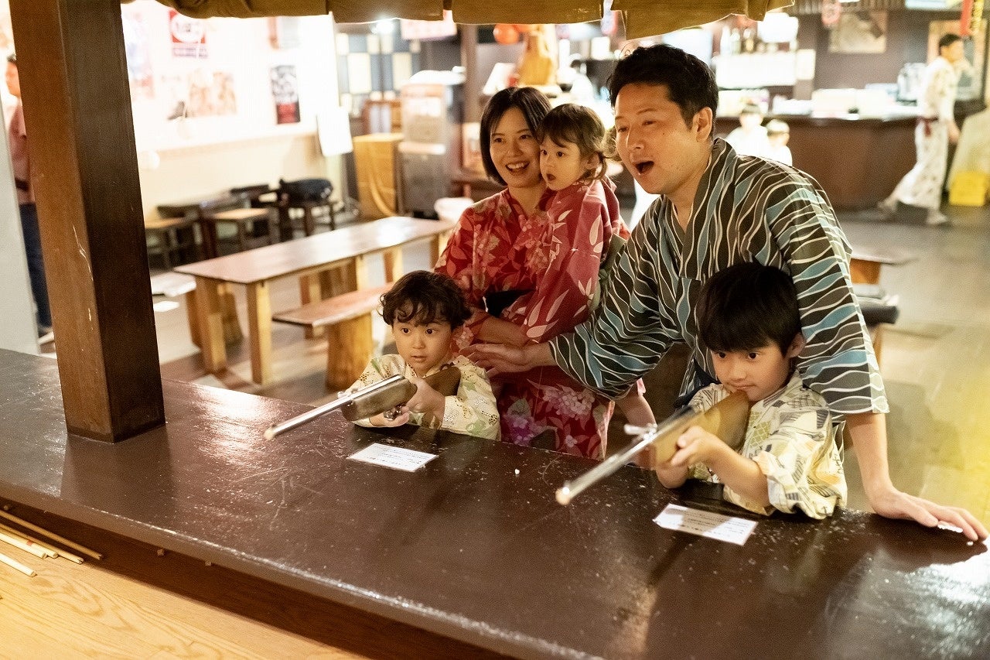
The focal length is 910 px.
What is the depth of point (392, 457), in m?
1.987
